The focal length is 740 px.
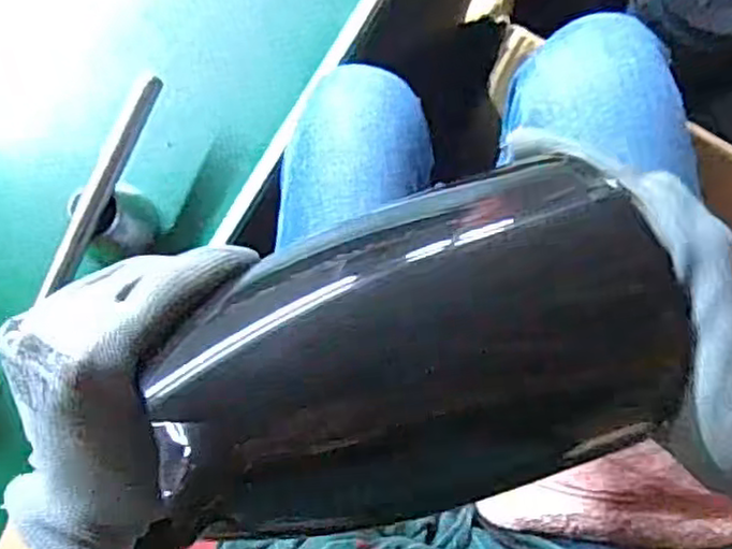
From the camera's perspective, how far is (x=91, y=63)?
0.66 m

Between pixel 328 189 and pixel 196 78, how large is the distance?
0.553 ft

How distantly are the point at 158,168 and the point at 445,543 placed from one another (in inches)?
13.71

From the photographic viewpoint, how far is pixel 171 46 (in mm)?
586

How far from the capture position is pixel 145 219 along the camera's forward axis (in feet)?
1.83

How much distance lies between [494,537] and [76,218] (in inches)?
14.32

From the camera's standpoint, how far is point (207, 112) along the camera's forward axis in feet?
1.96

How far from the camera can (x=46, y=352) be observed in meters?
0.25

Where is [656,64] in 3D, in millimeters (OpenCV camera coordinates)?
(169, -122, 480)

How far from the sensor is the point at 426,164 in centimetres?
54.3

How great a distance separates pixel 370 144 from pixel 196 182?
157mm

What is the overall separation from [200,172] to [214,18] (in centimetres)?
11.8

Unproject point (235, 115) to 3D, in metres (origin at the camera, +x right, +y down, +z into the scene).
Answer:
(-0.107, -0.125, 0.604)

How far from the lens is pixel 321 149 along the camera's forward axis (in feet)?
1.69

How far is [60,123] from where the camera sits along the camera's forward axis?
0.66m

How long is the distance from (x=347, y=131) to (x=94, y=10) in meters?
0.30

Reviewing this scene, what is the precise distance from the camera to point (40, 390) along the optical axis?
24.9 centimetres

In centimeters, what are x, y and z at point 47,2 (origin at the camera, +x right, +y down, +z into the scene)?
(-27.2, -22.8, 63.6)
